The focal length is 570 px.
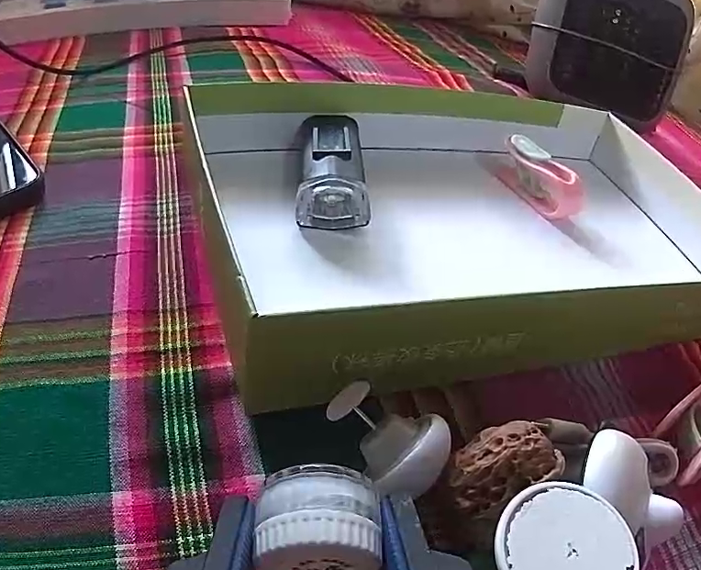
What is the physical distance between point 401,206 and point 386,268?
0.04 m

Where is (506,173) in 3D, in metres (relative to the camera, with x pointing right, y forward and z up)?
(0.081, 0.284, 0.059)

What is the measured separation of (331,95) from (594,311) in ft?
0.50

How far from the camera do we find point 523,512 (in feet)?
0.34

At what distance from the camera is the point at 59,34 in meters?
0.38

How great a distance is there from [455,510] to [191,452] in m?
0.07

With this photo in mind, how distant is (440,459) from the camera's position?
12.4 centimetres

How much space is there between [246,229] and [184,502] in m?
0.11

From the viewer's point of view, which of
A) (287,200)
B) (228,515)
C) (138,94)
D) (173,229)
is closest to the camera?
(228,515)

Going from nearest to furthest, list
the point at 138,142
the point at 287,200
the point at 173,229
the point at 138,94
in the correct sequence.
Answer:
the point at 173,229 → the point at 287,200 → the point at 138,142 → the point at 138,94

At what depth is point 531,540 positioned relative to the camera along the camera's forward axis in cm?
10.0

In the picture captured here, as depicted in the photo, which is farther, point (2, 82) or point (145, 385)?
point (2, 82)

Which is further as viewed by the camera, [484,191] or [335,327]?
[484,191]

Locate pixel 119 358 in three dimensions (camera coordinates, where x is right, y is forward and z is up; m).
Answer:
(-0.068, 0.155, -0.020)

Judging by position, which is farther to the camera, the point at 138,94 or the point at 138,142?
the point at 138,94

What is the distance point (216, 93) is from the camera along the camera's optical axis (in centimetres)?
23.4

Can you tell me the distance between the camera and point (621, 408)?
175 millimetres

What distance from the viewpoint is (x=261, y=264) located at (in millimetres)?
194

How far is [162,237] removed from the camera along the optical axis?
20.1 centimetres

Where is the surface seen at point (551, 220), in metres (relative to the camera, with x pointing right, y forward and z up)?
(0.096, 0.257, 0.032)

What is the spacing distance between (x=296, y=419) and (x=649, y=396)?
128 mm

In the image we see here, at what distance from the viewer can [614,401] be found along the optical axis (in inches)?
6.98

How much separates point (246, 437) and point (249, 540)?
46mm
